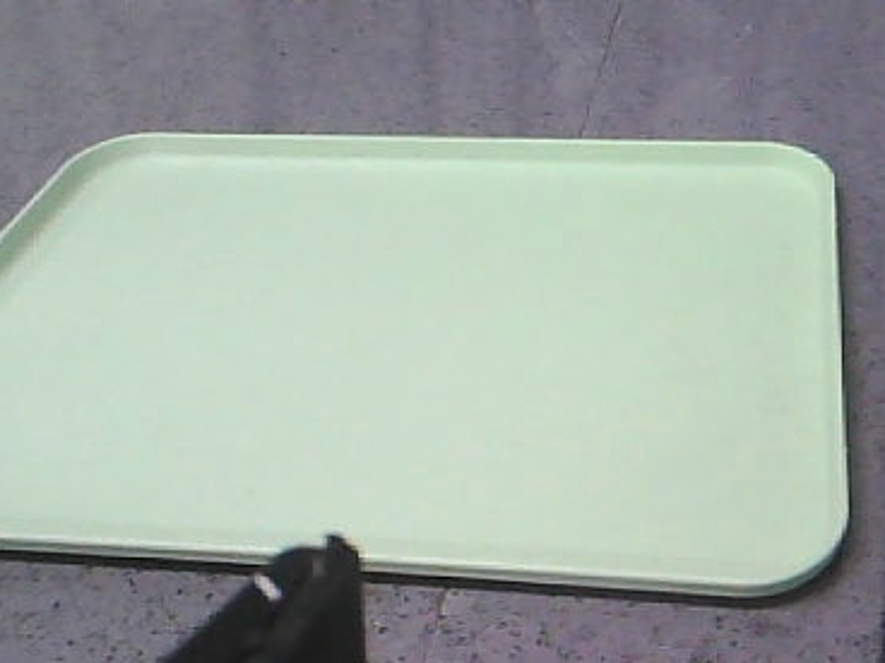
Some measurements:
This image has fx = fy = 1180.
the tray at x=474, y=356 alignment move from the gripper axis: Left by 5 cm, down by 11 cm.
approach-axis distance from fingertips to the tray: 32 cm.
